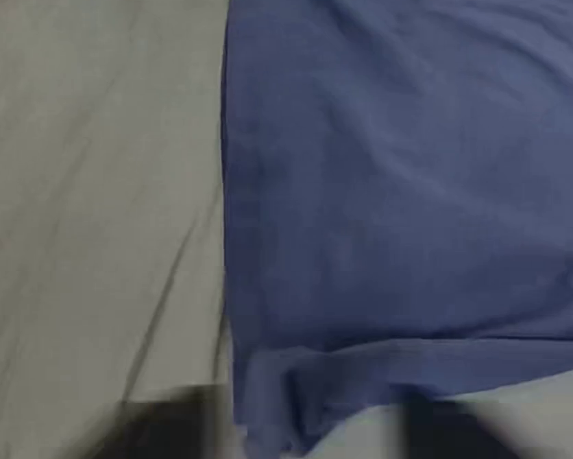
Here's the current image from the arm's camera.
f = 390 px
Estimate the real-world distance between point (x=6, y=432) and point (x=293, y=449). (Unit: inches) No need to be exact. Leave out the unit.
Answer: 6
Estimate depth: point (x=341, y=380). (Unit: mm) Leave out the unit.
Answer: 160
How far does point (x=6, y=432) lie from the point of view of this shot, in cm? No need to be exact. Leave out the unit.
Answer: 14
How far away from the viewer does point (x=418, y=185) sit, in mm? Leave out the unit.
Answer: 216
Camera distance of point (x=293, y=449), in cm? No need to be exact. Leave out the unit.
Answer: 15
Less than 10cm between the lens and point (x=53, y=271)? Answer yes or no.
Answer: No.
